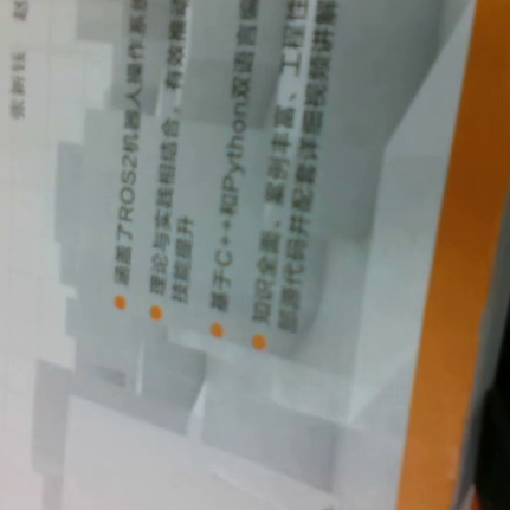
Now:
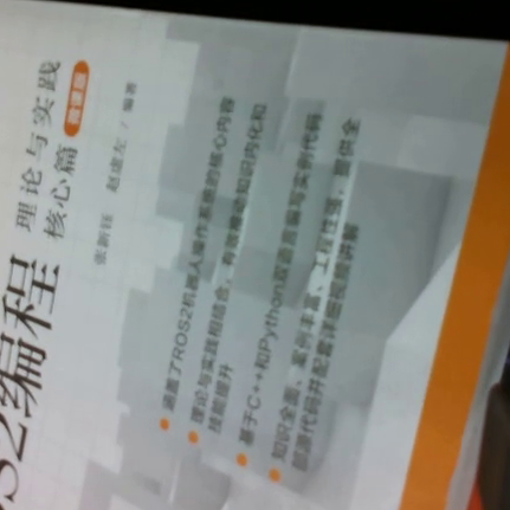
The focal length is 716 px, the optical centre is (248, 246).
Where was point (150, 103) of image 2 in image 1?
out of view
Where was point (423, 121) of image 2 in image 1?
out of view
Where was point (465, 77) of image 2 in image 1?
out of view
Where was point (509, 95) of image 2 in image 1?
out of view
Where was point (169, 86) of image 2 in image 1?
out of view
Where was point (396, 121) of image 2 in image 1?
out of view
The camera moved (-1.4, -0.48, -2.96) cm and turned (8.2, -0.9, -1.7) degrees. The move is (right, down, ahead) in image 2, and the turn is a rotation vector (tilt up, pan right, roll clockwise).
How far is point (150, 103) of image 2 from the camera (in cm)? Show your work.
In image 1: out of view, so can't triangulate
Depth ≈ 14.9 cm
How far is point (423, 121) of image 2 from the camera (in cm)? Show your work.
In image 1: out of view, so can't triangulate
Depth ≈ 12.1 cm
